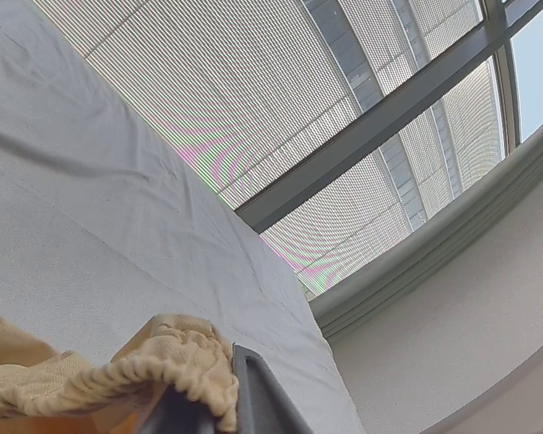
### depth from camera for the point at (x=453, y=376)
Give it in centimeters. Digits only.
164.9

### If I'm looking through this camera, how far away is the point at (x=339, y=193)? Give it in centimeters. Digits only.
155.9

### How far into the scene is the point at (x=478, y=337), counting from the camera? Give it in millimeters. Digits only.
1698

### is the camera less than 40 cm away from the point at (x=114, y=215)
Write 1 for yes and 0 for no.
0

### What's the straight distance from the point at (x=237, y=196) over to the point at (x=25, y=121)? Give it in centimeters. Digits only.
112.5

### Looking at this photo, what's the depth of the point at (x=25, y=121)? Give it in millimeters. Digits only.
380

